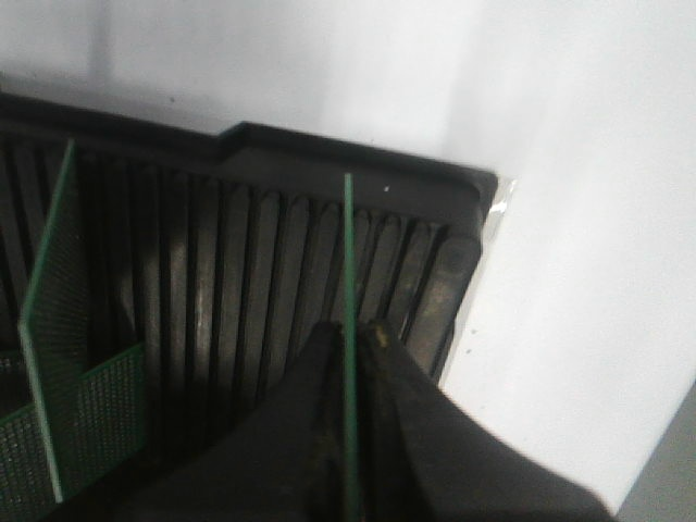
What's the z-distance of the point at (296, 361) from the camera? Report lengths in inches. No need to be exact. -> Approx. 4 in.
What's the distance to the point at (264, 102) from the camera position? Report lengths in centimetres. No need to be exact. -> Approx. 18 cm.
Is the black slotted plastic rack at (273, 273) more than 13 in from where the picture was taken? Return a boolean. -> False
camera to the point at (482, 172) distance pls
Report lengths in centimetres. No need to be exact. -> Approx. 19 cm.
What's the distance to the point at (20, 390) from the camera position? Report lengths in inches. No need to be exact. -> Approx. 8 in.
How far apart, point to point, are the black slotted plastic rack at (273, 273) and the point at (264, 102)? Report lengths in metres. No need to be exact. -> Approx. 0.06 m.
